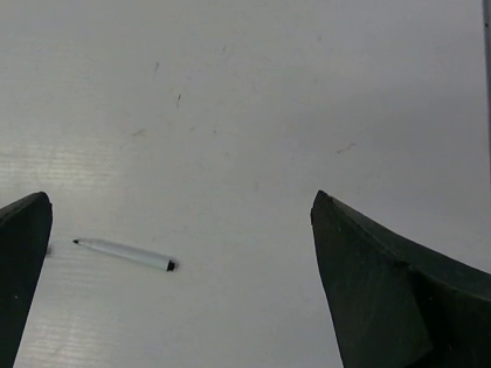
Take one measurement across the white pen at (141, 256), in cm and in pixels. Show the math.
Physical size: about 8.6 cm
Opposite edges: (79, 239), (177, 266)
Apparent size = sqrt((177 - 79)^2 + (266 - 239)^2) = 102 px
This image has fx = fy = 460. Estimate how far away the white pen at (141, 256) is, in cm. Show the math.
Depth = focal length * physical size / apparent size = 460 * 8.6 / 102 = 38.8 cm
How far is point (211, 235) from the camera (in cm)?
38.7
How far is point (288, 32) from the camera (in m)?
0.414
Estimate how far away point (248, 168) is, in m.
0.394
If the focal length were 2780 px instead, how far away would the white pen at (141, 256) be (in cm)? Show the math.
Depth = focal length * physical size / apparent size = 2780 * 8.6 / 102 = 234.4 cm
